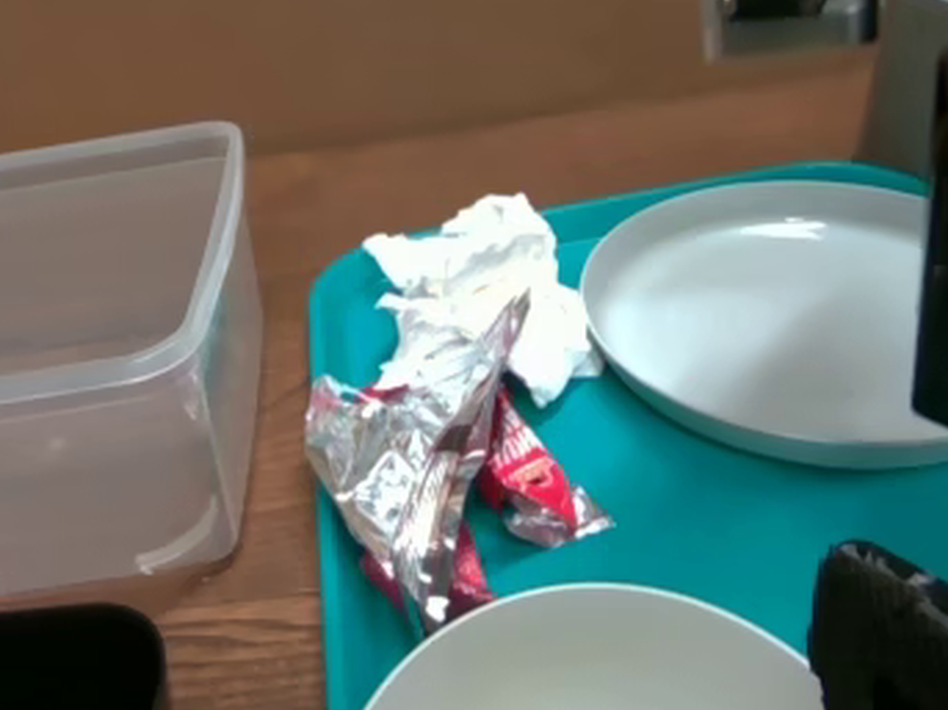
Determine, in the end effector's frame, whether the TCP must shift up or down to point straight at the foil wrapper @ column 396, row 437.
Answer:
down
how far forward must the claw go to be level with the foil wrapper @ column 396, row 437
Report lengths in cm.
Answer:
16.3
